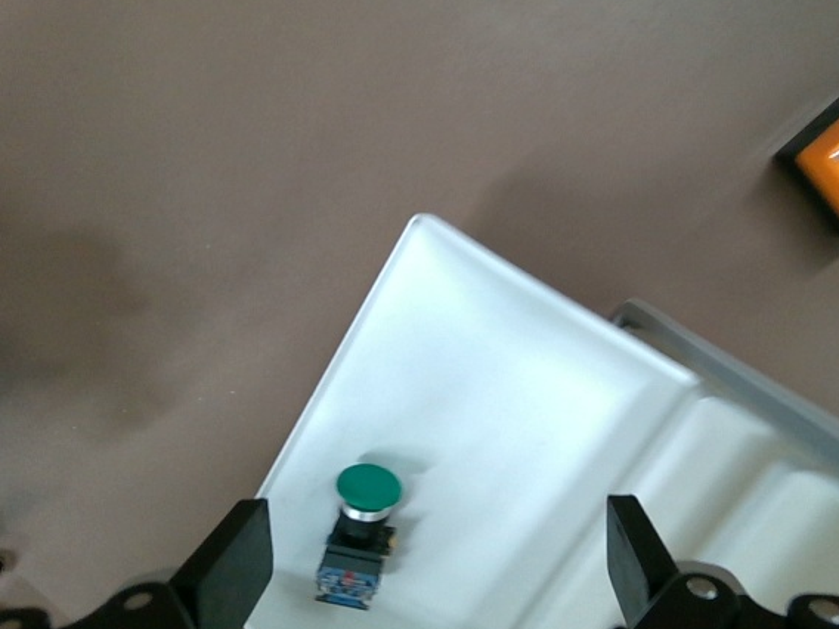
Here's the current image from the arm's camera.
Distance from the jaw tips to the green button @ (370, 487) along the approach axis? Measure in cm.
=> roughly 14.9 cm
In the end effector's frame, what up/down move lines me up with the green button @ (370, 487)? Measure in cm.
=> 6.4 cm down
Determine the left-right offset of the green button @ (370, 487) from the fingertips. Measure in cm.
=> 4.7 cm to the left
